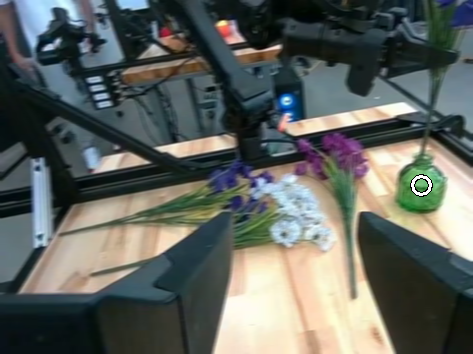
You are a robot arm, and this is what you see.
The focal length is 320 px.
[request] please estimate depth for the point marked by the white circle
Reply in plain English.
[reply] It's about 456mm away.
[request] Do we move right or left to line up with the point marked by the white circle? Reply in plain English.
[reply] My answer: right.
